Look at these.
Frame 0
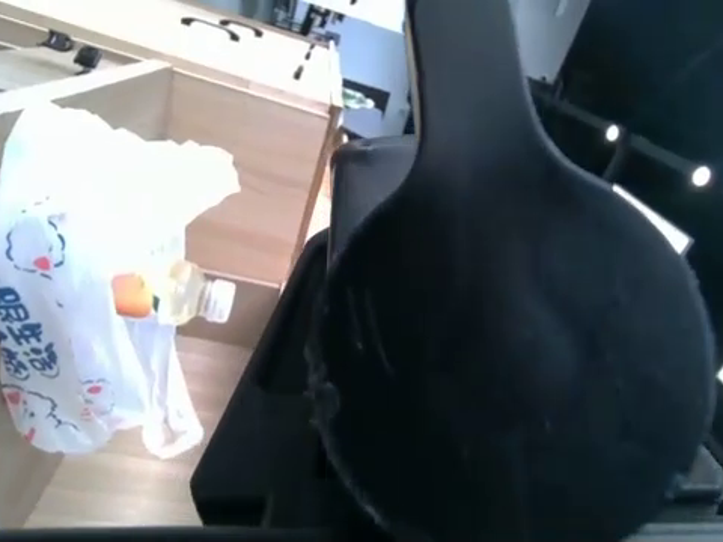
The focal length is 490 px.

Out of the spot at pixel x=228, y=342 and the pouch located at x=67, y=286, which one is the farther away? The spot at pixel x=228, y=342.
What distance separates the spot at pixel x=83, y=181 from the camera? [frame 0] 13.4 inches.
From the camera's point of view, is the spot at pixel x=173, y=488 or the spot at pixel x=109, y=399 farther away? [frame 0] The spot at pixel x=173, y=488.
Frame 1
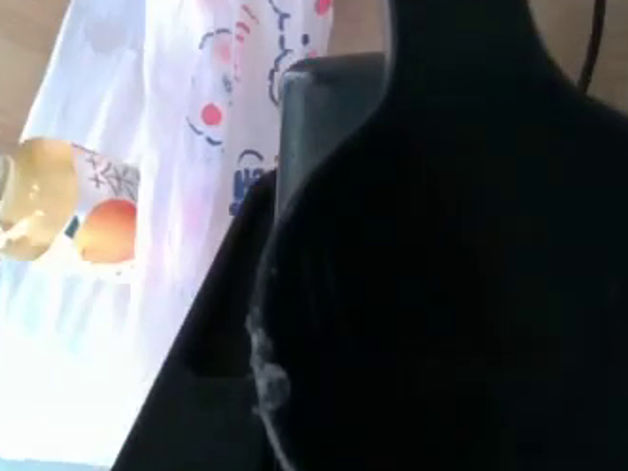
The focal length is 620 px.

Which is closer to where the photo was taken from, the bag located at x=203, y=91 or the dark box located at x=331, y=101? The dark box.
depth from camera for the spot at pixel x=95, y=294 17.7 inches.
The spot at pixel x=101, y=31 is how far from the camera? 17.2 inches.
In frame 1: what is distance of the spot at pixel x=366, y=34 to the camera 16.0 inches.
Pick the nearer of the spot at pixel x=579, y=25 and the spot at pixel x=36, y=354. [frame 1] The spot at pixel x=579, y=25.
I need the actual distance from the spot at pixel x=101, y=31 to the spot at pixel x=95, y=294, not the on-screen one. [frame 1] 7.4 inches.
